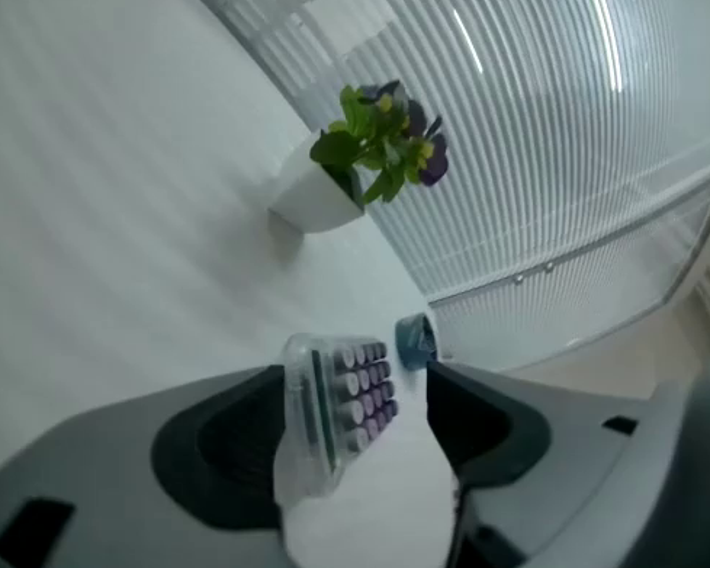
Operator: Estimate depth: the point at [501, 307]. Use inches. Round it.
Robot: 28 in
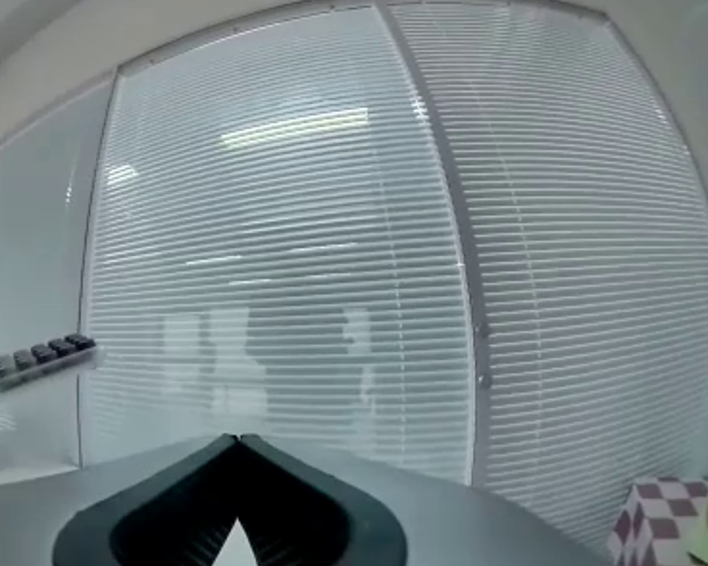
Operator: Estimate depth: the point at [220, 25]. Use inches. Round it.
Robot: 32 in
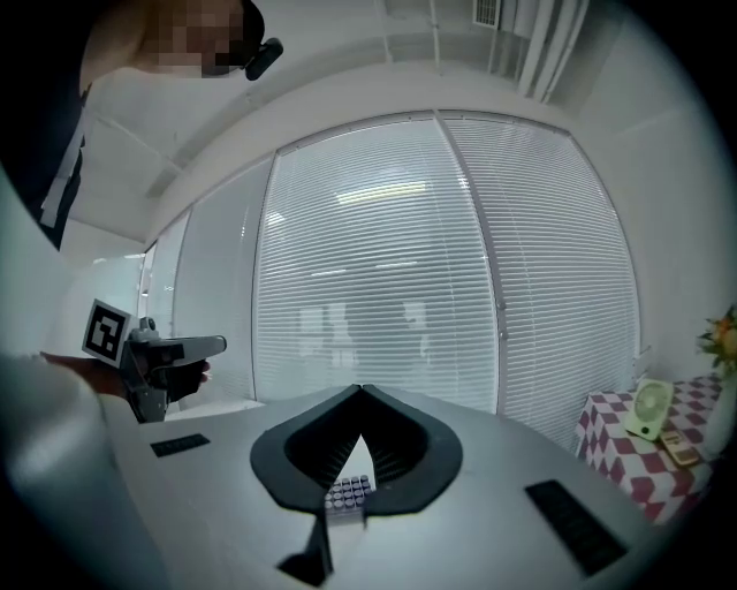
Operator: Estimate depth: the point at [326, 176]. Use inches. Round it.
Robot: 30 in
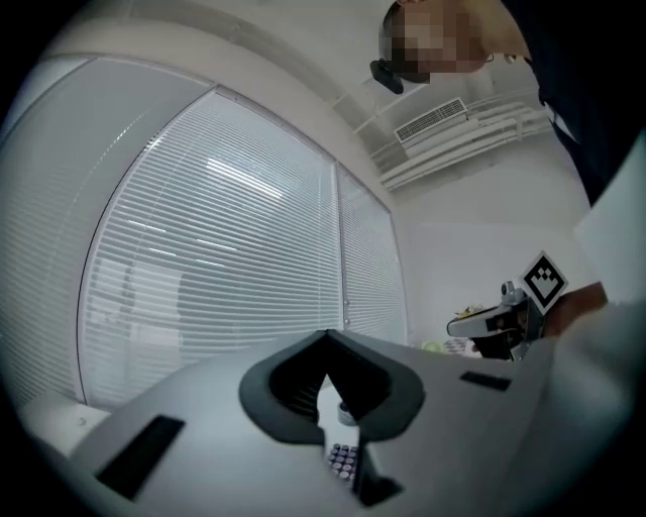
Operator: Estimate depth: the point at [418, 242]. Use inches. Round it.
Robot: 71 in
